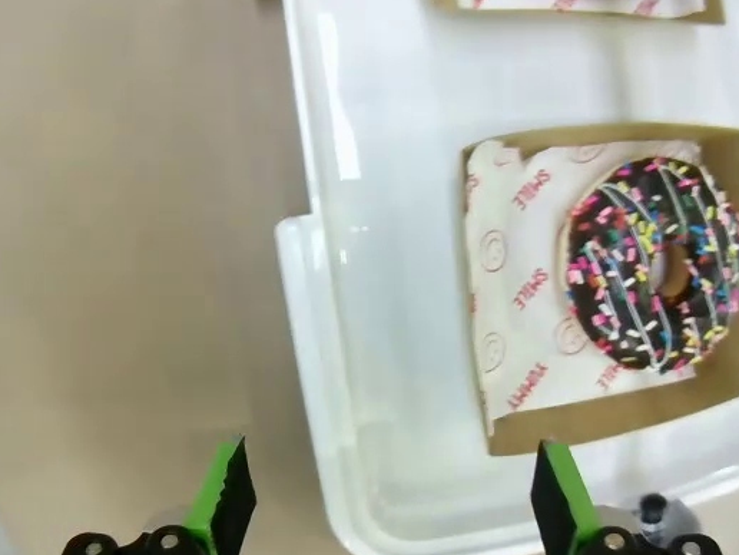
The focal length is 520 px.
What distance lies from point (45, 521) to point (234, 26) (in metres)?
0.310

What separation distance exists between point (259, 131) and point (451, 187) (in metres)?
0.089

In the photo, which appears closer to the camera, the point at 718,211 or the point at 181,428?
the point at 718,211

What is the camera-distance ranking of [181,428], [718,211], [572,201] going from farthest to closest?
[181,428], [572,201], [718,211]

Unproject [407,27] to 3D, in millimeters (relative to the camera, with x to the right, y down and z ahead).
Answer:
(16, -110, 211)

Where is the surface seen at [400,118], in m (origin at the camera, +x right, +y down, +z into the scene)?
(0.013, -0.069, 0.218)

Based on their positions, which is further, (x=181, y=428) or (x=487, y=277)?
(x=181, y=428)

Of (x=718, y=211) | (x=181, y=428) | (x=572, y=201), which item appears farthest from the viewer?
(x=181, y=428)

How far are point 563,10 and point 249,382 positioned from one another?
23.0 cm

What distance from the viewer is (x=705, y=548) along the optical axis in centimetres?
7.6

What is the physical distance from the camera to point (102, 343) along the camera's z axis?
0.790ft

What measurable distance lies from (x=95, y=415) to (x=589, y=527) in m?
0.251

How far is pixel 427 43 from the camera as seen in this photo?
21.2 cm

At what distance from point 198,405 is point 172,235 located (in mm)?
85

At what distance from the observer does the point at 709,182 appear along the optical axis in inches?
7.44

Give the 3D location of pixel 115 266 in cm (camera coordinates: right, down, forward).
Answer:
(-12.4, -0.7, 23.4)

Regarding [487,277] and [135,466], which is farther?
[135,466]

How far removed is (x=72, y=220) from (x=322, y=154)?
13.0 cm

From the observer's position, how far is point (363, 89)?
0.216 m

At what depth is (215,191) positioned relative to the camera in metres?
0.228

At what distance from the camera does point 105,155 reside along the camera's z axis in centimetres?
22.4

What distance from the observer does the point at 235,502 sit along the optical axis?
118 millimetres

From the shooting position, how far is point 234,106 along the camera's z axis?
221 mm
